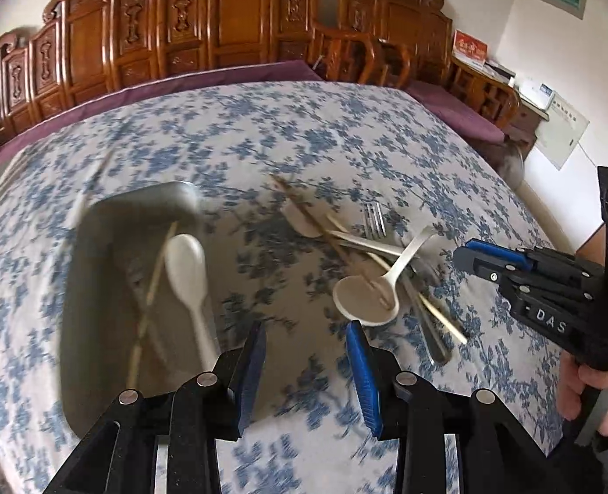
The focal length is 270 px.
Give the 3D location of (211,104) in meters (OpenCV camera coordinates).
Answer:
(-0.177, -0.274, 0.443)

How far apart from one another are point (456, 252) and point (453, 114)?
3.162 ft

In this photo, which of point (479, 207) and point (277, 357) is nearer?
point (277, 357)

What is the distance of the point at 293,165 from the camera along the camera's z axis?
338 mm

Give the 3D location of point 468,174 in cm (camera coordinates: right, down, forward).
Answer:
(29.0, -13.2, 40.1)

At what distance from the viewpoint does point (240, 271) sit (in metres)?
0.23

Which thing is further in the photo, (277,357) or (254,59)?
(254,59)

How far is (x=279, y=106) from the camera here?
0.45 meters

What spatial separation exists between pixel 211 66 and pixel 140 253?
3.594 ft

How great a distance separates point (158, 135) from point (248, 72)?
71.8 centimetres

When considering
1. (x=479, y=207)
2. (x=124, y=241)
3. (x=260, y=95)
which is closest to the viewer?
(x=124, y=241)

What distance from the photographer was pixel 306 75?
902mm

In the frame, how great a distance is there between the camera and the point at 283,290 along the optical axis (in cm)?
22.9

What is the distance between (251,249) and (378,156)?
24.8 cm

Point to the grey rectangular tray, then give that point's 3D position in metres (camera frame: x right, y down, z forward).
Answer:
(89,314), at (-0.183, 0.054, 0.170)

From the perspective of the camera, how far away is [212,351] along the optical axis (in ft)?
0.59

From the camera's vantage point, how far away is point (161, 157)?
33.0 cm

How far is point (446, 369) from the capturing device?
0.644 ft
